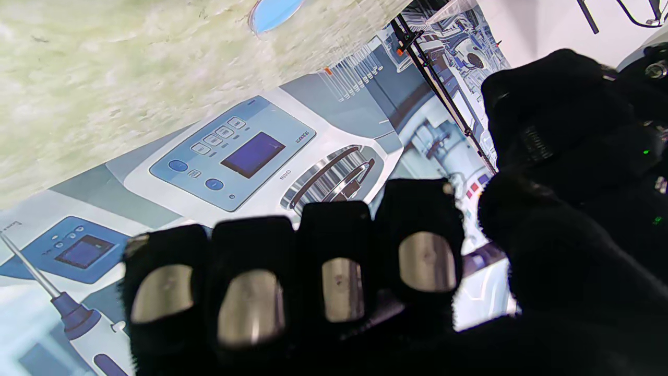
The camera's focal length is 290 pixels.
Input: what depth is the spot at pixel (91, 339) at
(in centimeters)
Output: 38.5
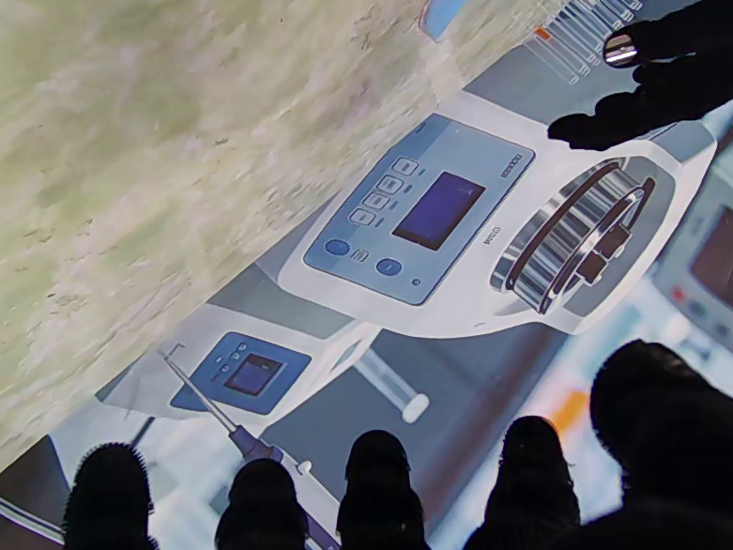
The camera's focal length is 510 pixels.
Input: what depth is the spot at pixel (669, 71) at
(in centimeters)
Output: 32.6
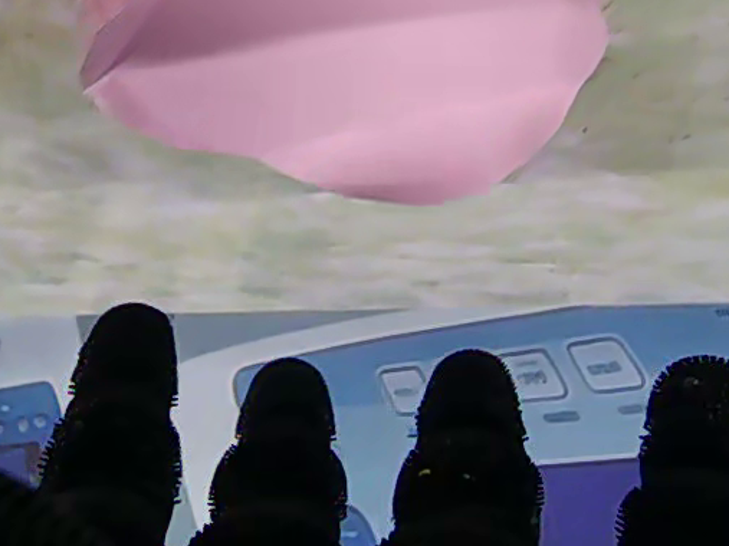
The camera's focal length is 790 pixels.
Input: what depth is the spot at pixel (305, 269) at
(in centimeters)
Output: 33.8
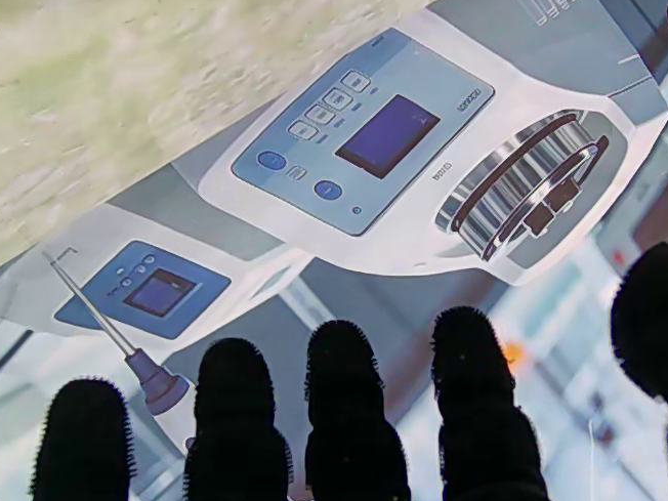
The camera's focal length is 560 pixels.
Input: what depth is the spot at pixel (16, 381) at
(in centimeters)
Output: 51.0
